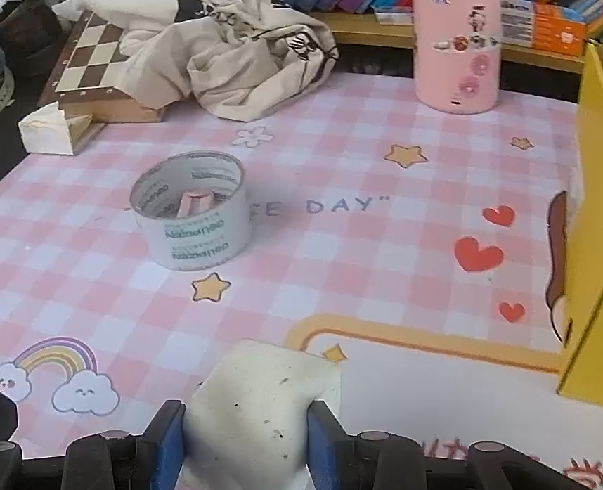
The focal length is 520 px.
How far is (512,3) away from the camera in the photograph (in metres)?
0.508

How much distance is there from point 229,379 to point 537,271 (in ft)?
0.833

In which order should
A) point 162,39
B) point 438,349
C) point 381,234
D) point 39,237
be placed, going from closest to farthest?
1. point 438,349
2. point 381,234
3. point 39,237
4. point 162,39

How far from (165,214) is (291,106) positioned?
7.73 inches

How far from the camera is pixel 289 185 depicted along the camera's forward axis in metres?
0.416

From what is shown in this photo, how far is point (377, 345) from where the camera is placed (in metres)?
0.293

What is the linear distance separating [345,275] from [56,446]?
8.09 inches

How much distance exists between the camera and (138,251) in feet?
1.230

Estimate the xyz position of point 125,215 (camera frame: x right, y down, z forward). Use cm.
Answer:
(-14.2, -2.5, 41.1)

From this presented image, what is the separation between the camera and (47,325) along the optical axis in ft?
1.074

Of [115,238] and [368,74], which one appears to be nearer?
[115,238]

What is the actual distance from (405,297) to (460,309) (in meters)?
0.036

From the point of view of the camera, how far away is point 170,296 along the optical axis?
0.337 meters

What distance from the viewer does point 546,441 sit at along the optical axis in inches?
9.30

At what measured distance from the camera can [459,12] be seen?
1.360ft

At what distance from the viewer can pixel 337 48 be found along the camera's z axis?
1.981 ft

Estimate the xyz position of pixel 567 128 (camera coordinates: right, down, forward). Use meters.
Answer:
(0.258, -0.115, 0.454)

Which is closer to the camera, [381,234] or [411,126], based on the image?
[381,234]

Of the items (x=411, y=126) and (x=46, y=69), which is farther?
(x=46, y=69)

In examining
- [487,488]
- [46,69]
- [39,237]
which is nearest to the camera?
[487,488]

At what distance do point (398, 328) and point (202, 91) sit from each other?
338mm

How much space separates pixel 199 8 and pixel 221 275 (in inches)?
11.74

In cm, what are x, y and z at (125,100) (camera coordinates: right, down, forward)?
(-17.5, -15.0, 50.1)
